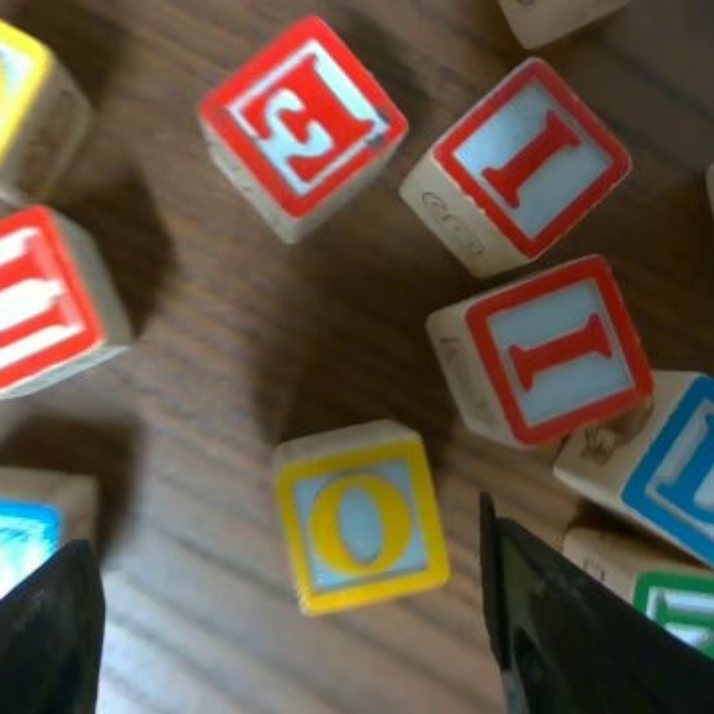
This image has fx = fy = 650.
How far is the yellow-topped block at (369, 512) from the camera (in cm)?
12.6
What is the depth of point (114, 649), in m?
0.153
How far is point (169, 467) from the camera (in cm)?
15.3
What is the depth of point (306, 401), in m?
0.153
